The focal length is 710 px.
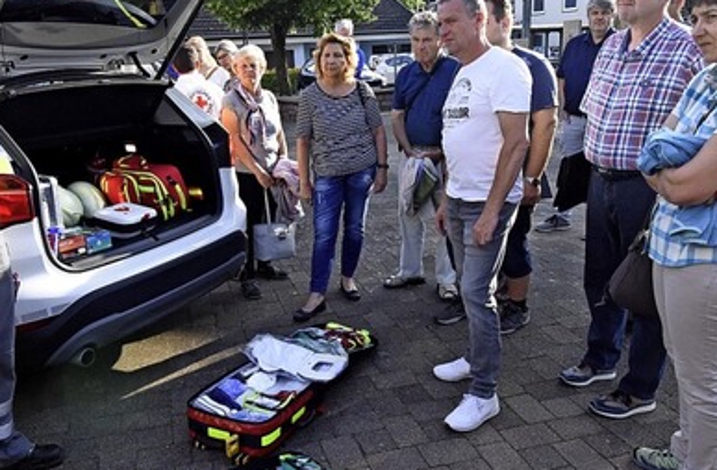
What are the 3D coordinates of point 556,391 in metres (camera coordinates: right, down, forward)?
(1.00, 0.80, 3.62)

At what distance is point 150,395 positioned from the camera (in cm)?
359

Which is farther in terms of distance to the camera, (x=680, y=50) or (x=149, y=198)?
(x=149, y=198)

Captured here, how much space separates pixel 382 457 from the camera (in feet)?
9.96

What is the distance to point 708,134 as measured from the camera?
236 centimetres

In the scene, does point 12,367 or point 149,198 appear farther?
point 149,198

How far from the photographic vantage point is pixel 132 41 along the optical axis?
4.01 meters

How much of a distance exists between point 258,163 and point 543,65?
6.52 feet

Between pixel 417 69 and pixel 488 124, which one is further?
pixel 417 69

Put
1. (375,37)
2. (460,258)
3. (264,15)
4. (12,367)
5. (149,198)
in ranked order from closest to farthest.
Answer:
(12,367), (460,258), (149,198), (264,15), (375,37)

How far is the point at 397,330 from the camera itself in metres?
4.39

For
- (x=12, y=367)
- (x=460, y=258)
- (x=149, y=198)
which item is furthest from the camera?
(x=149, y=198)

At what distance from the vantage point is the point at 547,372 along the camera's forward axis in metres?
3.82

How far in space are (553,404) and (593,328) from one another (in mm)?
494

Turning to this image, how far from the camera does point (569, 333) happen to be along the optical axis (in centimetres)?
431

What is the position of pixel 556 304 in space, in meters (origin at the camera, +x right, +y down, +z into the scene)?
(1.31, 0.47, 4.78)

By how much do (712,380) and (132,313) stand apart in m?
2.48

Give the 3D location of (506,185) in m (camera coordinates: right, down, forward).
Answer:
(0.63, -0.21, 3.06)

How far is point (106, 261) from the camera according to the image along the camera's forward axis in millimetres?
3360

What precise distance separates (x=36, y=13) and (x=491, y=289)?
2623mm

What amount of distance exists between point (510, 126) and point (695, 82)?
702 millimetres

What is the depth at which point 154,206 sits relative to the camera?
4163 millimetres

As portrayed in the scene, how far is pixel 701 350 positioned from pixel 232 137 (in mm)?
3269
